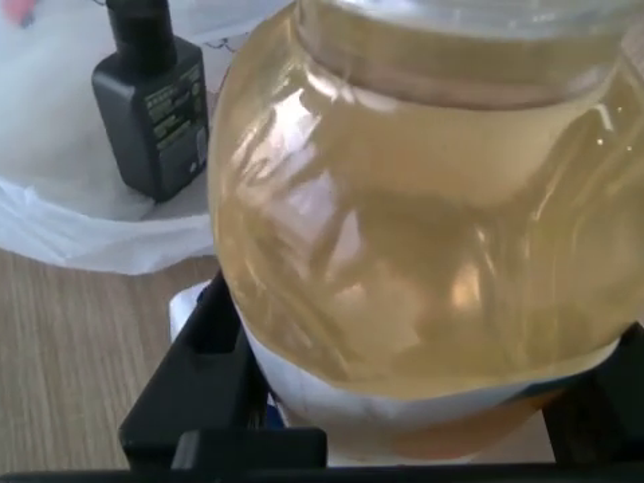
Q1. Can you tell how much farther the camera is from the point at (67, 27) than from the point at (50, 377)? I need it in inches. Digits only.
A1. 2.1

Q2. Straight-line distance, the point at (63, 459) to the point at (55, 98)? I need it in inches. Digits only.
A2. 9.4

Q3. how far the point at (67, 27) from the point at (50, 377)
I need it in inches. Digits only.
A3. 8.9

Q4. Looking at this photo, what's the depth of the point at (15, 364)? I need it in inches. Digits only.
A4. 9.9

Q5. Say the depth of the point at (195, 141). I need it in inches. Digits only.
A5. 12.7

Q6. Measure the straight-line distance from the point at (78, 458) to the point at (195, 141). I need it in inches. Digits only.
A6. 8.2

